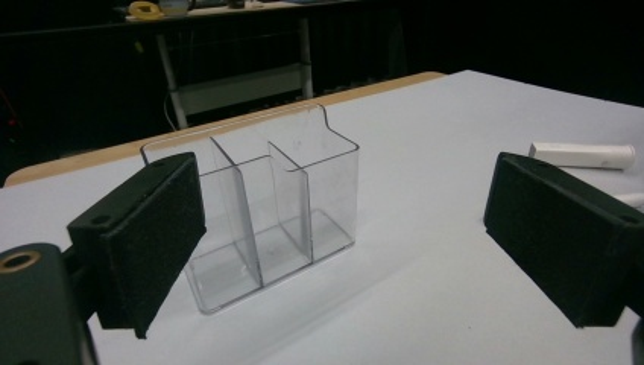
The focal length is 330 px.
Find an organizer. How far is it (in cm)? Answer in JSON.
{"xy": [278, 231], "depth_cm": 21.6}
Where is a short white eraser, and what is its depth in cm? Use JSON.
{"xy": [567, 155], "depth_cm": 34.7}
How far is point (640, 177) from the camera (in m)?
0.334
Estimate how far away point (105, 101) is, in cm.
161.5
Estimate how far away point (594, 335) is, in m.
0.195
